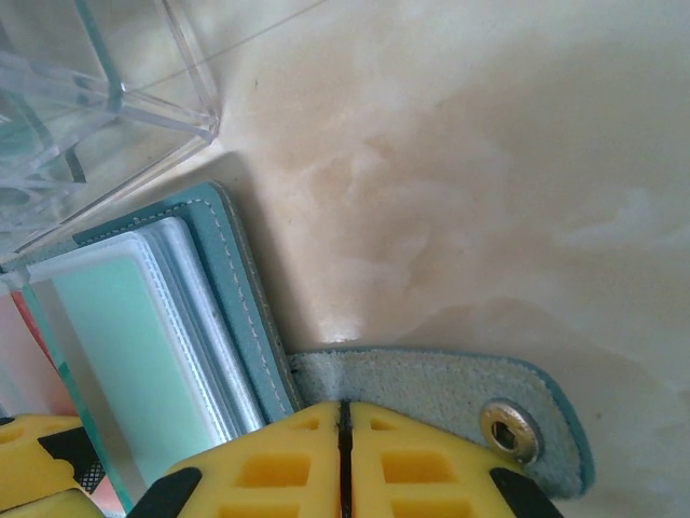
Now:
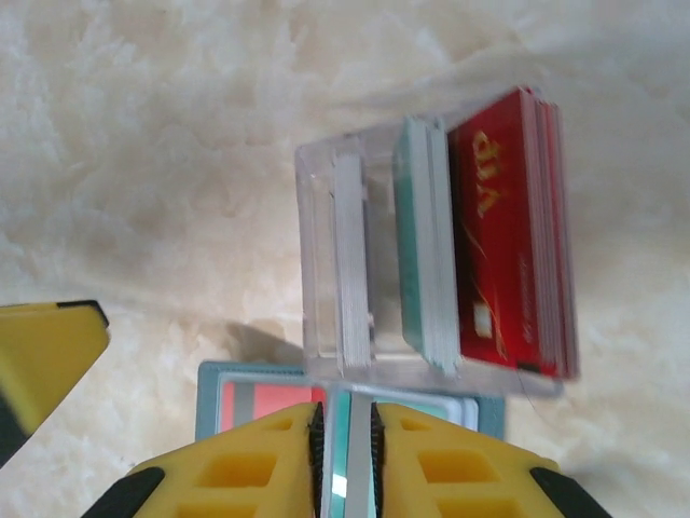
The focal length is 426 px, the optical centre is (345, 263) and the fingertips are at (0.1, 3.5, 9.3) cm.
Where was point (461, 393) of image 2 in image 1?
[158, 215]
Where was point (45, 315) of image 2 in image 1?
out of view
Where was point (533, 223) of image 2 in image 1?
out of view
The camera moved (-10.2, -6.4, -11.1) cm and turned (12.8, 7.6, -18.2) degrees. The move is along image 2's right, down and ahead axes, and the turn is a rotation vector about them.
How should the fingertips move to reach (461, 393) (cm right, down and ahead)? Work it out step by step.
In image 1: (158, 215)
Lens distortion: small
Without the rotation = (158, 215) rotated by (-12.8, -7.6, 18.2) degrees = (102, 241)
Disparity in x = 102 - 461 = -359 px
Pixels from centre = 102 - 345 = -243 px
Depth = (focal length * move right - pixels from centre * move ahead) / disparity = (426 * (-10.2) - (-243) * (-11.1)) / (-359) = (-4345.2 - 2697.3) / (-359) = -7042.5 / (-359) = 19.6 cm
Right of the camera = (x - centre x) * depth / focal length = (461 - 345) * 19.6 / 426 = 5.3 cm
Down from the camera = (y - centre y) * depth / focal length = (393 - 263) * 19.6 / 426 = 6.0 cm
Offset = (right, down, depth) - fingertips = (5.3, 6.0, 19.6) - (0.1, 3.5, 9.3) = (5.2, 2.5, 10.3) cm
Would the fingertips close on that exact spot? no
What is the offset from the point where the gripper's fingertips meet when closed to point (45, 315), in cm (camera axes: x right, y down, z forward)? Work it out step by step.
In image 1: out of view, so can't triangulate
Estimated depth: about 12.7 cm
Right of the camera: about -9.1 cm
Down from the camera: about 1.6 cm
Offset = (right, down, depth) - fingertips = (-9.1, 1.6, 12.7) - (0.1, 3.5, 9.3) = (-9.2, -1.9, 3.4) cm
Would the fingertips close on that exact spot? no
